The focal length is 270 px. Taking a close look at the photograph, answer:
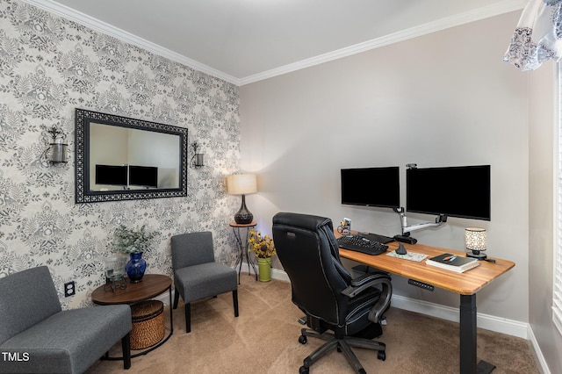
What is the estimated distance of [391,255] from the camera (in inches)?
83.7

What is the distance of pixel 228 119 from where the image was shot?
12.4ft

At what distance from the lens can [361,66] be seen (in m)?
2.93

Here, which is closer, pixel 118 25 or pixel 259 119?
pixel 118 25

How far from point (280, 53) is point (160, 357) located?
3.15m

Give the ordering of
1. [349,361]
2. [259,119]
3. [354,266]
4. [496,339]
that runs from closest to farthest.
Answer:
[349,361]
[496,339]
[354,266]
[259,119]

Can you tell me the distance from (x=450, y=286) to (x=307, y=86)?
2616 millimetres

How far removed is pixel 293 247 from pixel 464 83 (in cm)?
210

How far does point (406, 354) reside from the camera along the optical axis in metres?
2.06

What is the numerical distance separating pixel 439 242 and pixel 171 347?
249 cm

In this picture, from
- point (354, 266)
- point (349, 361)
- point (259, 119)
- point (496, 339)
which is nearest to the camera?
point (349, 361)

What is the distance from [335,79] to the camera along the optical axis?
10.2 ft

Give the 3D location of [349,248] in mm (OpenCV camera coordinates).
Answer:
(575, 515, 2301)

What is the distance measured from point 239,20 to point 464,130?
2.22 m

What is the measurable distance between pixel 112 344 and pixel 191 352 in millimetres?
593

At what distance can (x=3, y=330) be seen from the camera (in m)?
1.53

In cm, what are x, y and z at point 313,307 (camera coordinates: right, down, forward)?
(22, 80, 181)

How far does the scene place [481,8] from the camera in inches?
88.9

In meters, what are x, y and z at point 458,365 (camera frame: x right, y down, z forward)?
(1.26, 1.27, 1.94)

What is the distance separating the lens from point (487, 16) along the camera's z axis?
2268 mm

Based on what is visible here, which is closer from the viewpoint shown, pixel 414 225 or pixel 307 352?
pixel 307 352

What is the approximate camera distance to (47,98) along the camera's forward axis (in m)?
2.11

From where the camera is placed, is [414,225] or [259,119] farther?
[259,119]
